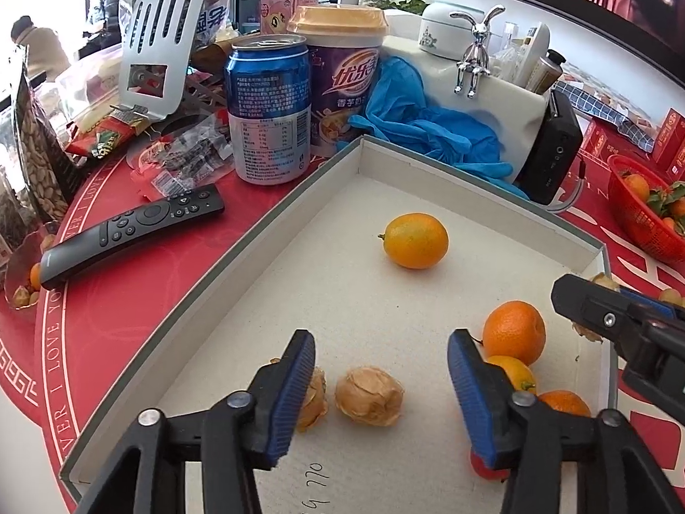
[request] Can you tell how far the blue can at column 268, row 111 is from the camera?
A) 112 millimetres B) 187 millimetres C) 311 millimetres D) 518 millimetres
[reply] B)
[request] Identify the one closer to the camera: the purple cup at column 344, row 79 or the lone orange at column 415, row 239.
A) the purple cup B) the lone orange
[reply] B)
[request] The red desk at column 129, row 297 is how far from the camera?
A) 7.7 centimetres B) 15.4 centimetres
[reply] B)
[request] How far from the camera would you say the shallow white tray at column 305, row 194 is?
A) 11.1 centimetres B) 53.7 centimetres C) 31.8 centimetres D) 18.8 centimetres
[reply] D)
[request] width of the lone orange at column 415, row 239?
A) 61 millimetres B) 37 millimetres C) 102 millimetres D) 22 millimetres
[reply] B)
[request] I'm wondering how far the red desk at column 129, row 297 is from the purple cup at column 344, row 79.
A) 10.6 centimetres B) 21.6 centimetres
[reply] B)
